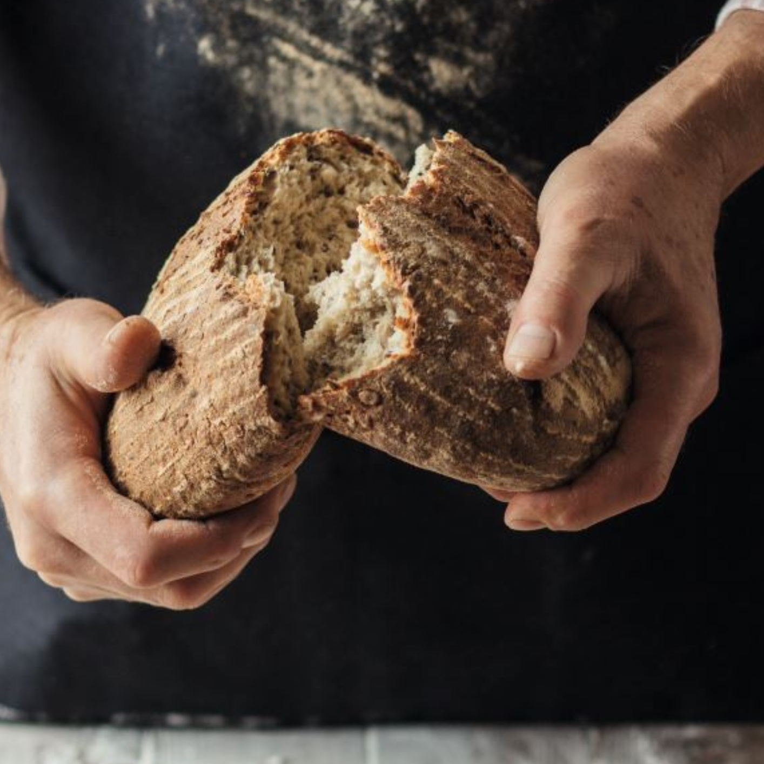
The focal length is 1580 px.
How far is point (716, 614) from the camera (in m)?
0.92
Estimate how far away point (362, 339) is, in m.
0.63
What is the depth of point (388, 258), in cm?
60.4
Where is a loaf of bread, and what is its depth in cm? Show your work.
Pixel: (353, 332)
Edges: (116, 397), (601, 321)
Size in the image = sqrt((601 - 116)^2 + (397 - 321)^2) = 491 px
Actual size ≈ 19.5 cm
Depth = focal length * actual size / size in the image = 1580 * 19.5 / 491 = 62.7 cm
